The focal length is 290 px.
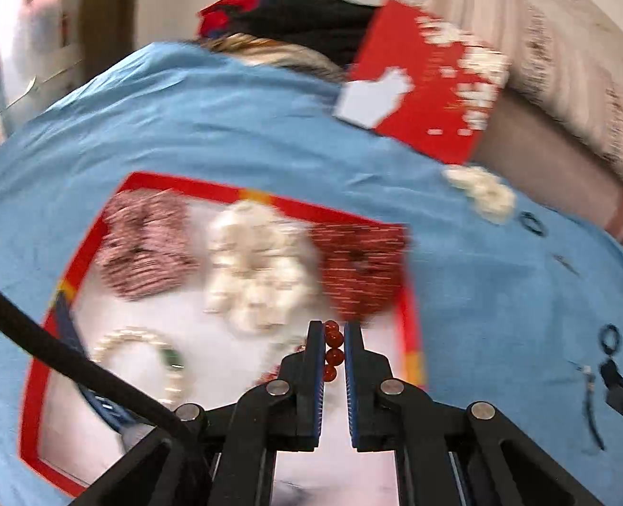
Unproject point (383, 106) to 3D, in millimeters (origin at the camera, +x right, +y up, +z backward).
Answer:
(110, 232, -410)

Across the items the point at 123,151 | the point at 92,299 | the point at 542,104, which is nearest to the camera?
the point at 92,299

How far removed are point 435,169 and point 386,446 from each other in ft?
1.415

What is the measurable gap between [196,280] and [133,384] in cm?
9.1

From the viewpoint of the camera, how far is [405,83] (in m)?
0.385

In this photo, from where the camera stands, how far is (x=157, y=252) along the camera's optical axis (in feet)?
0.620

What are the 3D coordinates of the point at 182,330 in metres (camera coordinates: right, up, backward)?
(-0.089, -0.053, -0.183)

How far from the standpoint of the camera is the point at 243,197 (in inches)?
9.88

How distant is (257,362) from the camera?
183 millimetres

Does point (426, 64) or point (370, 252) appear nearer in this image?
point (370, 252)

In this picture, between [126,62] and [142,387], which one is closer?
[142,387]

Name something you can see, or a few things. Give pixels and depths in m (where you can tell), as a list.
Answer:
- red-rimmed box [75, 264]
- pearl bracelet [147, 354]
- cream scrunchie [254, 264]: 0.196 m

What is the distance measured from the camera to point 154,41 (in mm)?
712

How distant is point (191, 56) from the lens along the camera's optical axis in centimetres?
42.6

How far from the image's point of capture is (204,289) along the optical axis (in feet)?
0.676

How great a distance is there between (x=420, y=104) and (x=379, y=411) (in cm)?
45.7

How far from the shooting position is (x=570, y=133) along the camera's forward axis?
1.328ft

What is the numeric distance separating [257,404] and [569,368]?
38.9 cm
